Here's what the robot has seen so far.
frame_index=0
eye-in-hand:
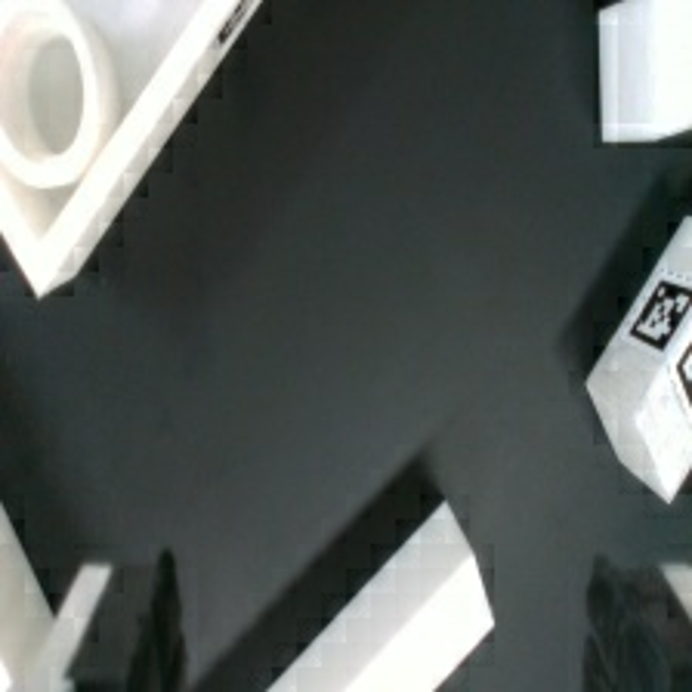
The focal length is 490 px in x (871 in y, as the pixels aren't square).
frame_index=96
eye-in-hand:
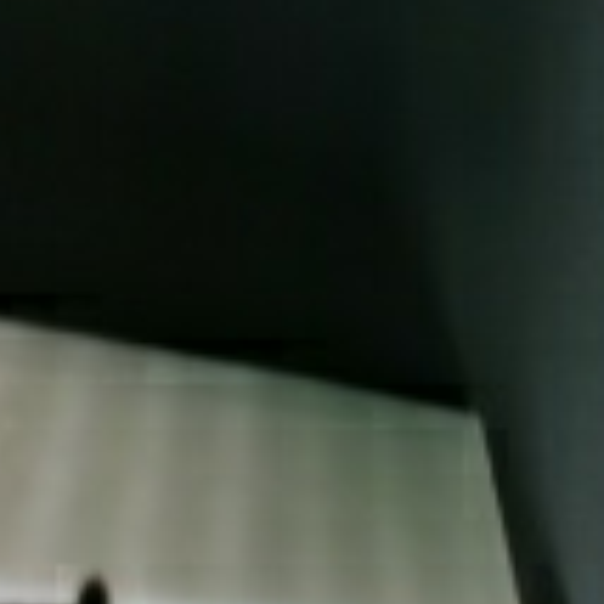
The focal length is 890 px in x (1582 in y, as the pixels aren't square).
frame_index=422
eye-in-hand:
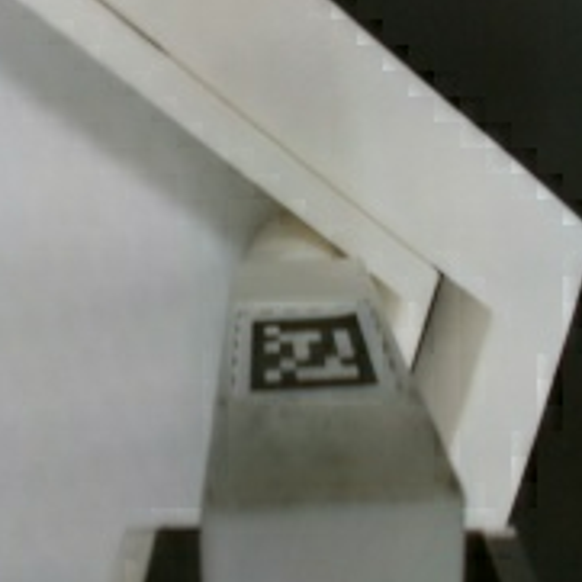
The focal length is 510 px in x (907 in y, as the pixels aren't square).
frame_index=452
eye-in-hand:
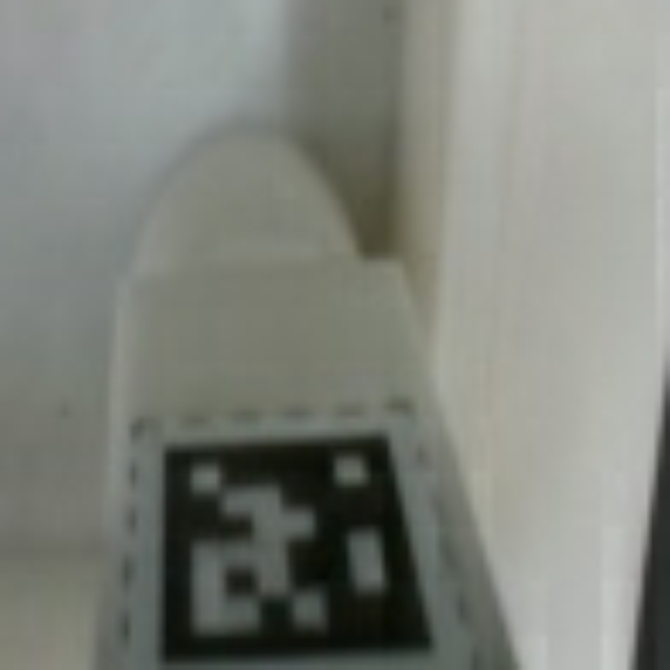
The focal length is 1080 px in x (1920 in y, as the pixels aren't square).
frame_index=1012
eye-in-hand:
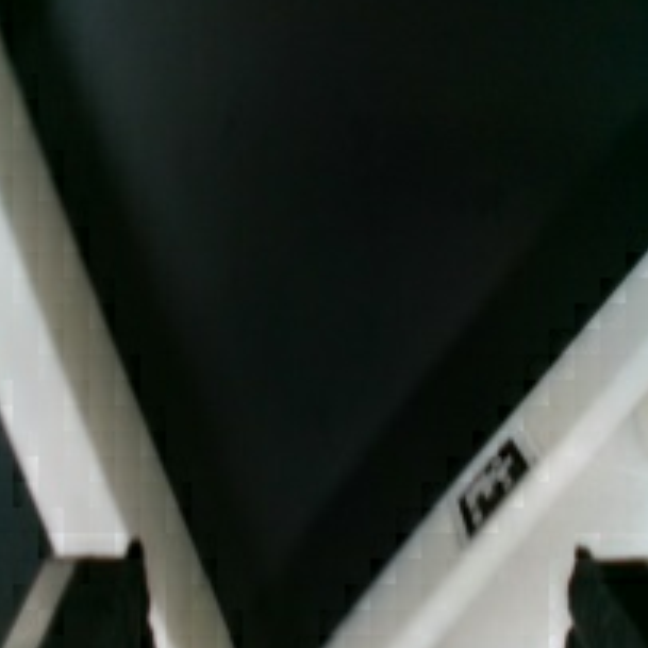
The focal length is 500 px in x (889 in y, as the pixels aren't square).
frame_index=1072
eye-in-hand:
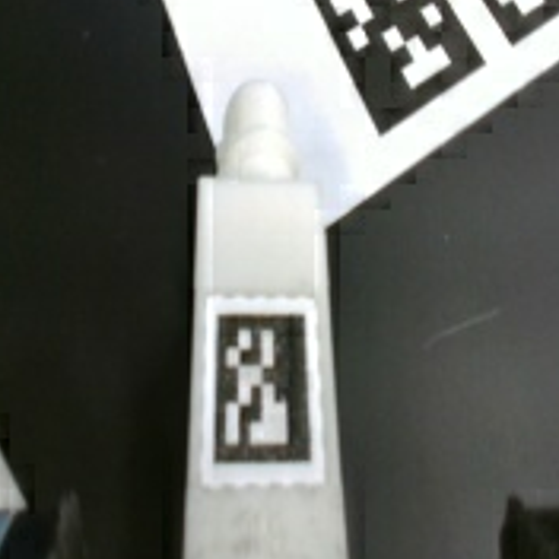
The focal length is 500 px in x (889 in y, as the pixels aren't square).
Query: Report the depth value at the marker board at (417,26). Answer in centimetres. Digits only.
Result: 19.0
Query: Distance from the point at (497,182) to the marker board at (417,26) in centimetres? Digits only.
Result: 4.6
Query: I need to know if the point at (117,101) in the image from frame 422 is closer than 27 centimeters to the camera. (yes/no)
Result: Yes.
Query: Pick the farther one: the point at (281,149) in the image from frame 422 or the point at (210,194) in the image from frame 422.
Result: point at (210,194) in the image from frame 422
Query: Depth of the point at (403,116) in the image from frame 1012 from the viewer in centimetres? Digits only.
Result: 16.1
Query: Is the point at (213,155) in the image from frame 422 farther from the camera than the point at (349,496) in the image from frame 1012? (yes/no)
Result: No.
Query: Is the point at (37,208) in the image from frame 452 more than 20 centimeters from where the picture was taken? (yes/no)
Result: No.
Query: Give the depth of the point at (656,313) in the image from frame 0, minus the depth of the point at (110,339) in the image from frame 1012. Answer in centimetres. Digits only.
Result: 3.7
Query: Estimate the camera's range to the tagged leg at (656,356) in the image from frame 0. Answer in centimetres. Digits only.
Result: 20.0
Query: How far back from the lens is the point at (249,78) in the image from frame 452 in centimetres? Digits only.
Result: 14.1
